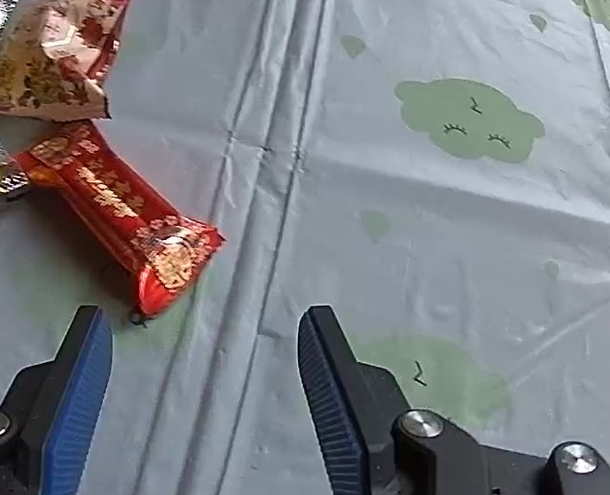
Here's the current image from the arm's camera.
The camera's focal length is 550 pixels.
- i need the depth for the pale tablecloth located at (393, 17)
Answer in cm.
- Roughly 24.4 cm
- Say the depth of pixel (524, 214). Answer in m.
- Roughly 0.213 m
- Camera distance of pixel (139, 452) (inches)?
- Roughly 6.1 in
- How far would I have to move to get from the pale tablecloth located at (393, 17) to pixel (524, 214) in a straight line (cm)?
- Roughly 11.2 cm
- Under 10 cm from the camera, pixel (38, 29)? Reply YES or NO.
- NO
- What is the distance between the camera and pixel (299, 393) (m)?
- Roughly 0.172 m
